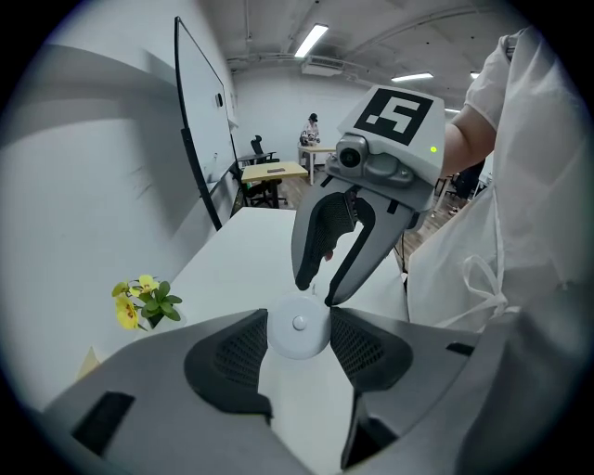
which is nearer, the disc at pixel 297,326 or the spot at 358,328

The spot at 358,328 is the nearer one.

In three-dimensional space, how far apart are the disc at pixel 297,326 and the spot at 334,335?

roughly 2.6 centimetres

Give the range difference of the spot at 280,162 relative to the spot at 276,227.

Roughly 115.9 centimetres farther from the camera.

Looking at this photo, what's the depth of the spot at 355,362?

The spot at 355,362 sits about 5.8 centimetres away.

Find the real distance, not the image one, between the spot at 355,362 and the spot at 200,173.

75.2 centimetres or so.

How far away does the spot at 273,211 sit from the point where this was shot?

Maybe 57.6 centimetres.

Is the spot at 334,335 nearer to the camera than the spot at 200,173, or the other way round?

The spot at 334,335 is closer to the camera.

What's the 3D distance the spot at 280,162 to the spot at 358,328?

About 189.2 centimetres apart.

